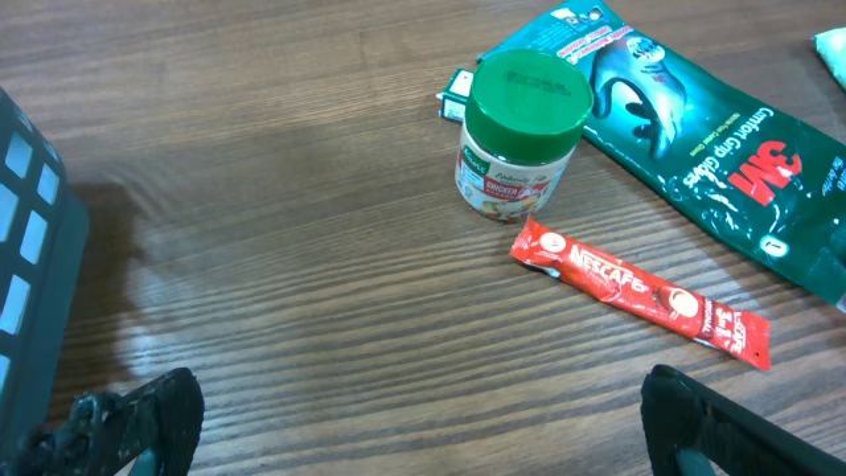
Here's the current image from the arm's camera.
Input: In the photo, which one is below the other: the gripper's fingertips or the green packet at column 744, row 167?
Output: the gripper's fingertips
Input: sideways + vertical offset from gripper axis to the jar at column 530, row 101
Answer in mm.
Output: 55 mm to the right and 38 mm up
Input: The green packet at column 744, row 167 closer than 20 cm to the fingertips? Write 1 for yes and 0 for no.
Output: 0
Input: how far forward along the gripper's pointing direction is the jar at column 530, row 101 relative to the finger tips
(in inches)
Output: approximately 6.4 in
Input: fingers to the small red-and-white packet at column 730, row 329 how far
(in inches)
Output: approximately 9.0 in
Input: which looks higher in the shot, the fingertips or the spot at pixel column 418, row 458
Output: the fingertips
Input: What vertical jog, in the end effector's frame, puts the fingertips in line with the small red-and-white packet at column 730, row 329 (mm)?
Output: 80 mm down
